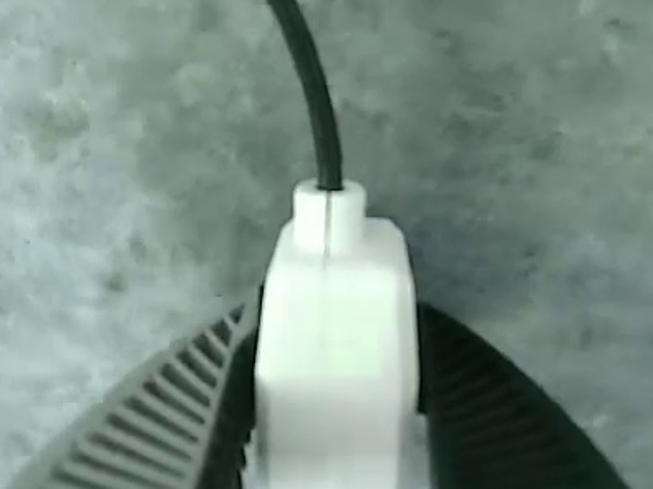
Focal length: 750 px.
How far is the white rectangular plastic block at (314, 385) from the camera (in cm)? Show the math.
Physical size ≈ 2.3 cm
Endpoints: (257, 385), (416, 387)
Apparent size = √((416 − 257)² + (387 − 385)²) = 159 px
Depth = focal length × physical size ÷ apparent size = 750 × 2.3 ÷ 159 = 10.8 cm
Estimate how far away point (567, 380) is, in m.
0.146
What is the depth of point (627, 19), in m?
0.128
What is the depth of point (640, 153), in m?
0.134
